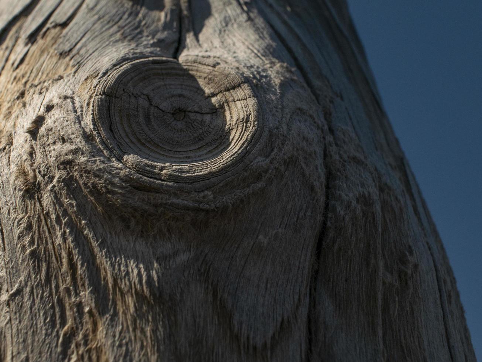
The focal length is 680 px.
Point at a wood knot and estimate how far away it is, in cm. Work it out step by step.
Position in the image: (177, 119)
Edges: (93, 106), (261, 132)
Apparent size = sqrt((261 - 93)^2 + (132 - 106)^2) = 170 px
Physical size: about 10.0 cm
Depth = focal length * physical size / apparent size = 680 * 10.0 / 170 = 40.0 cm
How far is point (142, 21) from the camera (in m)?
0.478
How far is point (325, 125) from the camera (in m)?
0.435
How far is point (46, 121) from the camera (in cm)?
39.3
